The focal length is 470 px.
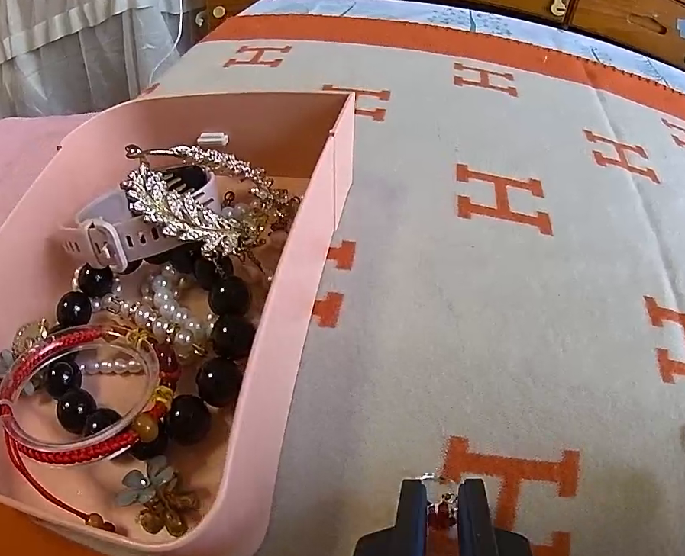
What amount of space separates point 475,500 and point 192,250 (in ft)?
0.421

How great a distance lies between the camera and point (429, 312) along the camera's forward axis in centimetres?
17.4

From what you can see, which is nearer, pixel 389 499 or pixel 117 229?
pixel 389 499

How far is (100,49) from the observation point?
1.030 metres

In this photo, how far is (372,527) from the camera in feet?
0.403

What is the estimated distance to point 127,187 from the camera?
0.158 m

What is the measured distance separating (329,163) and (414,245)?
5.3 cm

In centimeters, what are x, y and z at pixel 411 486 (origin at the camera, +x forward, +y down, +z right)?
(10.8, 5.2, 1.7)

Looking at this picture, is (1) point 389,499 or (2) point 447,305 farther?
(2) point 447,305

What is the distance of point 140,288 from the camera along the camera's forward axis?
0.179 m

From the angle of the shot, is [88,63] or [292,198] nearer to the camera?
[292,198]

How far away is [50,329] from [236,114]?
0.119 metres

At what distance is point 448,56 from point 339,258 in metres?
0.246

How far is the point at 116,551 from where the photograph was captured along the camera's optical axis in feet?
0.388

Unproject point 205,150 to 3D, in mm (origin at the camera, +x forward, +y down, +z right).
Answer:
(200, -58, -62)

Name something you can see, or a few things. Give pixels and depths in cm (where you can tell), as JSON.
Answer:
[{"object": "silver ring", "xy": [441, 508]}, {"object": "pink box", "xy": [253, 393], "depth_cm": 10.7}]

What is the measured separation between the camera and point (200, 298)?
0.175 meters

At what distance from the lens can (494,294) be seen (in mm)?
179
